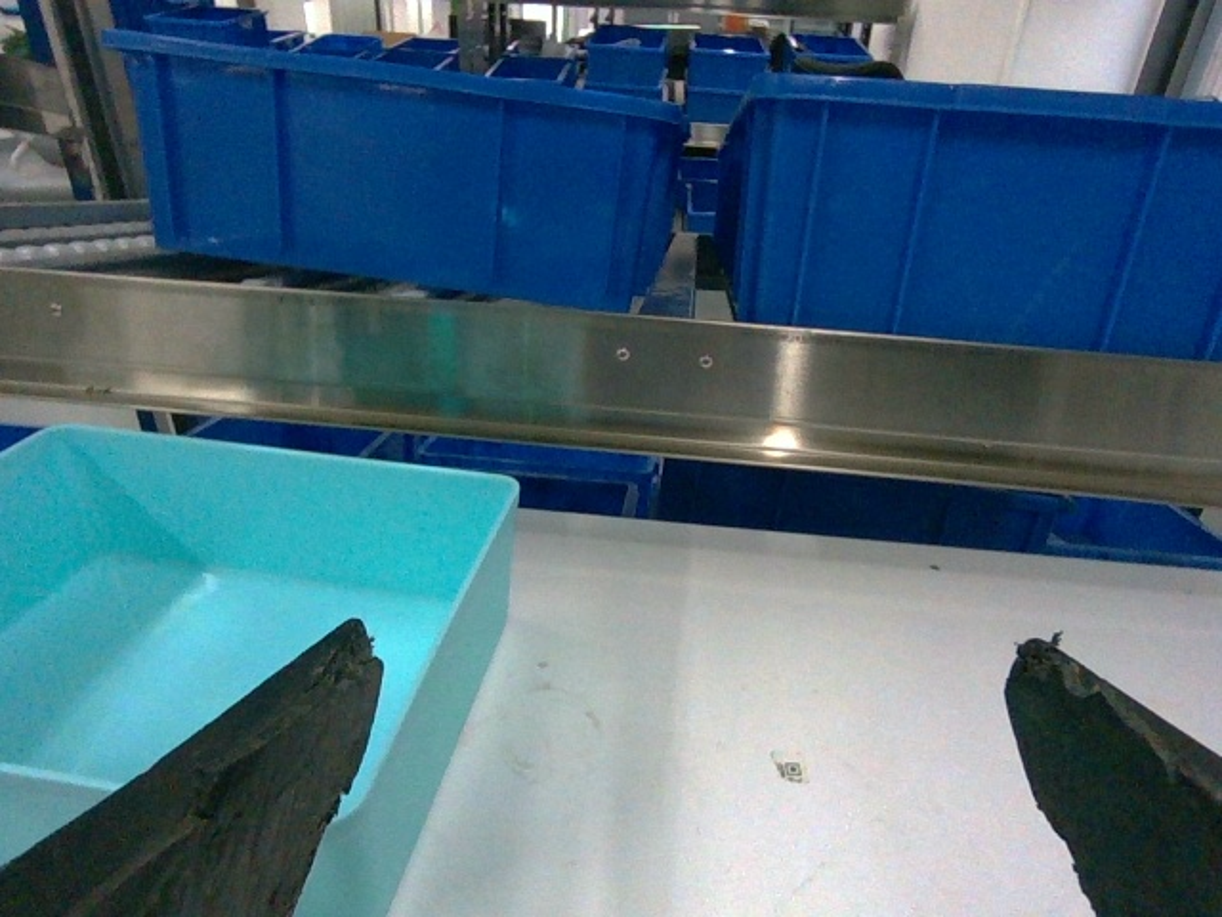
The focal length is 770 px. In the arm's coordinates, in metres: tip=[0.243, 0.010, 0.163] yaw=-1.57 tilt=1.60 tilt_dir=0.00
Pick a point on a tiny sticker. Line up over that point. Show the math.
Tiny sticker: pixel (789, 770)
Where the gripper would land: below the image
Error right in the image ≈ 0.090 m
Error up in the image ≈ 0.213 m
Image right, in the arm's axes = (cos(yaw), sin(yaw)) = (cos(-1.57), sin(-1.57)) = (0.001, -1.000)
Image up, in the arm's axes = (-sin(yaw), cos(yaw)) = (1.000, 0.001)
Move = error right × image right + error up × image up = 0.090 × (0.001, -1.000) + 0.213 × (1.000, 0.001) = (0.213, -0.090) m
New position = tip + move = (0.243, 0.010) + (0.213, -0.090) = (0.456, -0.080) m
Length of the move = √(0.213² + (-0.090)²) = 0.231 m
Lined up before the move (within 0.02 m)? 0.231 ≥ 0.02, so no
